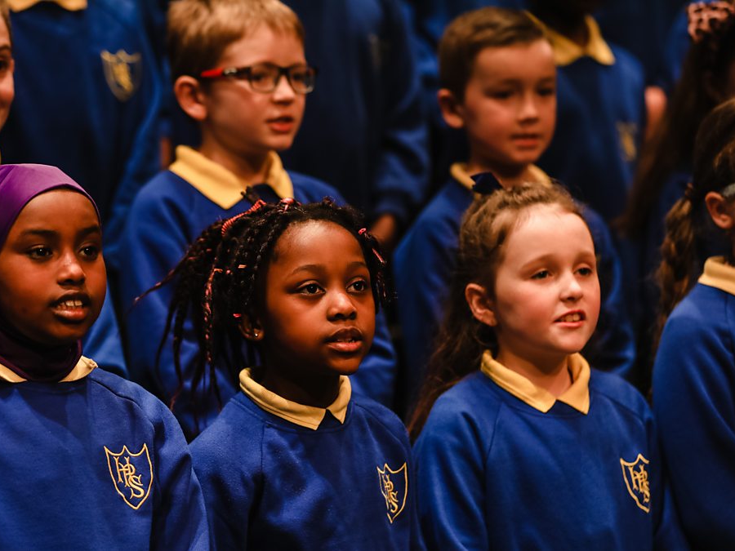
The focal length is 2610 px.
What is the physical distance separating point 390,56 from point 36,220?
4.50 metres

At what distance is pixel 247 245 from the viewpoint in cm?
543

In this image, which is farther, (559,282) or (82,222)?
(559,282)

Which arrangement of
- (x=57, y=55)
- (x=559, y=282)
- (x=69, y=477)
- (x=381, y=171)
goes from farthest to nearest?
(x=381, y=171) > (x=57, y=55) > (x=559, y=282) > (x=69, y=477)

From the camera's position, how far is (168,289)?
666cm

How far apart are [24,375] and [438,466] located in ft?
4.50

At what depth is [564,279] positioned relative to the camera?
595 cm

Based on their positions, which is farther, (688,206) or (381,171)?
(381,171)

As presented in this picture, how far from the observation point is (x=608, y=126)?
9.01m

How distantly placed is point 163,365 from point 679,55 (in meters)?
3.92

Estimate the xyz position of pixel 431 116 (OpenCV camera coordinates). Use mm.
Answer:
(235, -584, 9567)

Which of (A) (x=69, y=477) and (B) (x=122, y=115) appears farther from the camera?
(B) (x=122, y=115)

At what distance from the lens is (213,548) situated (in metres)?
5.01

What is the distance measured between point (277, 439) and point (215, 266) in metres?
0.52

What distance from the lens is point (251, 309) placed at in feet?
17.9

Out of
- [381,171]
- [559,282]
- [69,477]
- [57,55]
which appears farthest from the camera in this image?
[381,171]

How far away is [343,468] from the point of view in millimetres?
5293

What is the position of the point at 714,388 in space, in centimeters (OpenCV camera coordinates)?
(83, 27, 623)

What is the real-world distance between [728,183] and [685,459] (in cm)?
75

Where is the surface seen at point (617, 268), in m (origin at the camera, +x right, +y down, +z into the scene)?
(0.77, -0.02, 8.03)

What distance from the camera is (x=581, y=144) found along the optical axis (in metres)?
8.89

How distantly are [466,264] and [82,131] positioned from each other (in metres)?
1.65

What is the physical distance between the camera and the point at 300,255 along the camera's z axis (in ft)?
17.4
